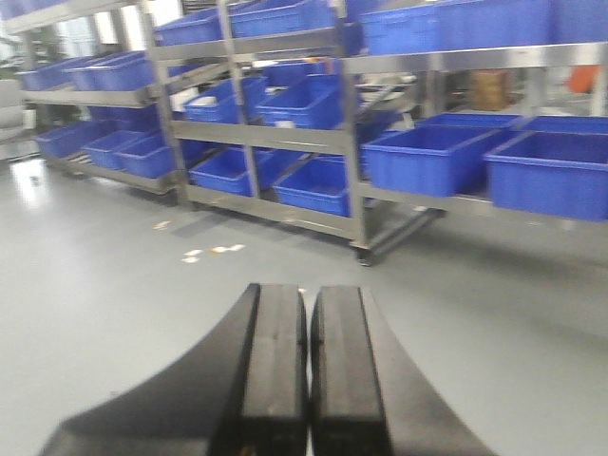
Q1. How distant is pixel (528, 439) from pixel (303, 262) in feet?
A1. 3.9 feet

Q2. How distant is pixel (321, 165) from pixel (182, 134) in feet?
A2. 2.8 feet

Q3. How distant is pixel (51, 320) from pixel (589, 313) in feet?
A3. 6.6 feet

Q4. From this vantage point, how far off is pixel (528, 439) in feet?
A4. 3.8 feet

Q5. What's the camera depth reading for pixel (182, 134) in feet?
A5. 9.1 feet

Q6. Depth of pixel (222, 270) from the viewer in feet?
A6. 7.2 feet

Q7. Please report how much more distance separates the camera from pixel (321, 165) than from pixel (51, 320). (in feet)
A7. 1.9 feet

